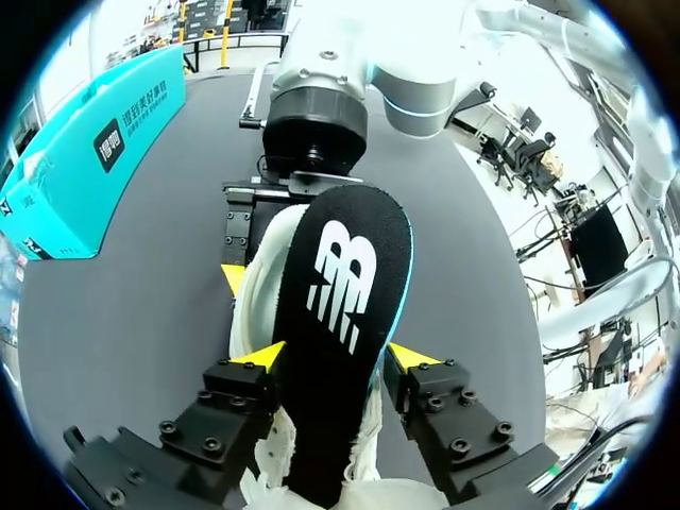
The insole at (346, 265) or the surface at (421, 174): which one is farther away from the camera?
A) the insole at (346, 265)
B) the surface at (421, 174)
B)

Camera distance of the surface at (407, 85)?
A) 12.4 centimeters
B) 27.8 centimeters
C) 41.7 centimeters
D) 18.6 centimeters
D)

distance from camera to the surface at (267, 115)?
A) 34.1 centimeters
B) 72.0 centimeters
A)

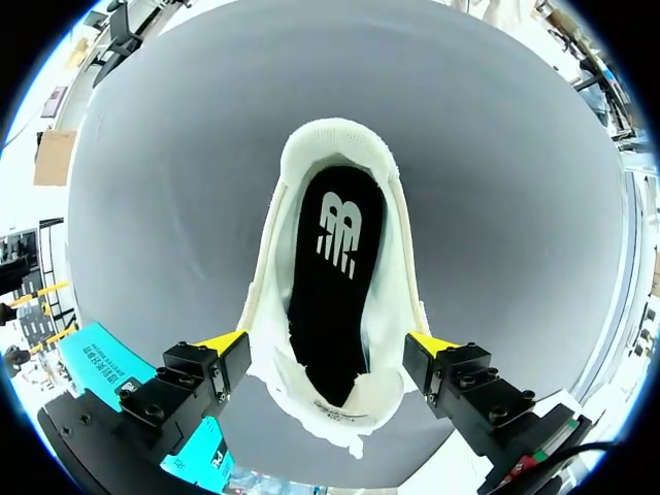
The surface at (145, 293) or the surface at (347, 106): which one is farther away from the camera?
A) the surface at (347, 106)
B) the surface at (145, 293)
B)

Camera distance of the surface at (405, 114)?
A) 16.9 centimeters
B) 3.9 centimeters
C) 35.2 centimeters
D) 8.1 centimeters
A)

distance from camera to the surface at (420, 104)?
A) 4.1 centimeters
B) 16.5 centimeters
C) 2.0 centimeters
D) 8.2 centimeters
B)

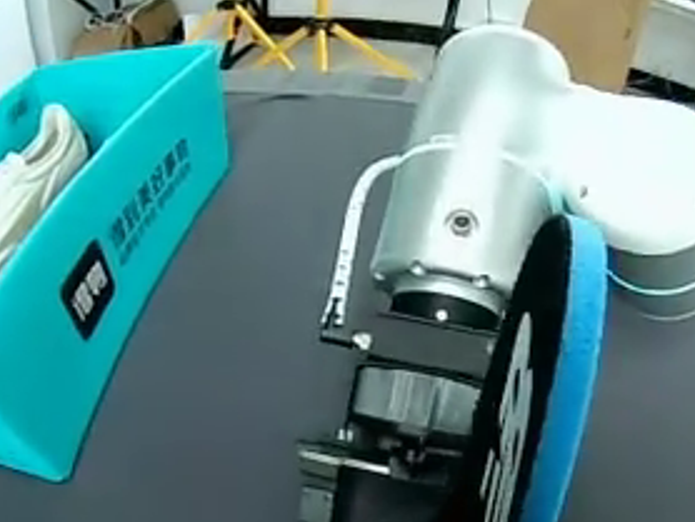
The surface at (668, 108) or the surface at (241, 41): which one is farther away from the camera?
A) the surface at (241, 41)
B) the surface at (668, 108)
A)

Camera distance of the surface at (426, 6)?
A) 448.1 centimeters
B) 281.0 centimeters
B)

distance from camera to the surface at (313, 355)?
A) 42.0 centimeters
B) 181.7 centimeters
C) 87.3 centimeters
A)

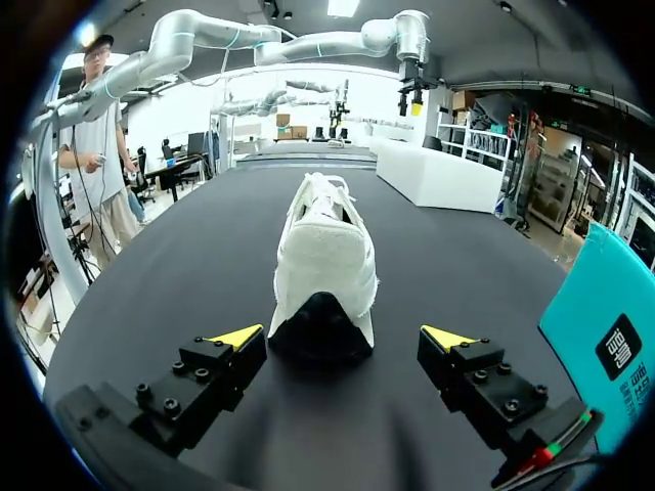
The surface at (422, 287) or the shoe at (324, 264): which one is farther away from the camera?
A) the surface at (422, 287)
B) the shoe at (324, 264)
A)

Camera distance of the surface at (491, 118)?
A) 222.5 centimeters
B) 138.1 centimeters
A)

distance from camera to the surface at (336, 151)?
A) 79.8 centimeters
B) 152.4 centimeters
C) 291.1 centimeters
B)

